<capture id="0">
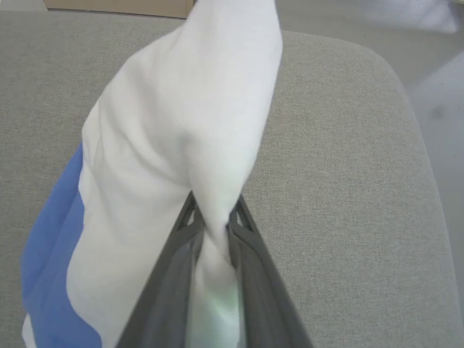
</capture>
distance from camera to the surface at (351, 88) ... 28.9 centimetres
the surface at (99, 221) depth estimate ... 11.7 centimetres
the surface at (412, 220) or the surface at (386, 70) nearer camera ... the surface at (412, 220)
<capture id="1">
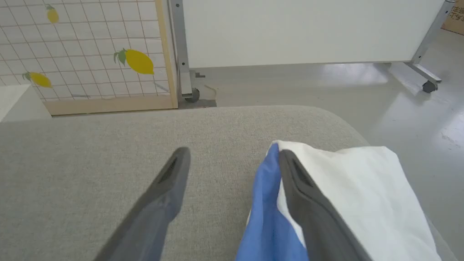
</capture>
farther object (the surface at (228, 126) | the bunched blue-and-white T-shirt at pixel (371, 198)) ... the surface at (228, 126)
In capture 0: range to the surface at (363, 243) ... 22.0 centimetres
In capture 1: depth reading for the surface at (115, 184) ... 22.0 centimetres
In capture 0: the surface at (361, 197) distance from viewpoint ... 23.8 centimetres
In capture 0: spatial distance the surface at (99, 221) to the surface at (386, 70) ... 36.8 centimetres
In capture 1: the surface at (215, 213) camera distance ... 20.5 centimetres
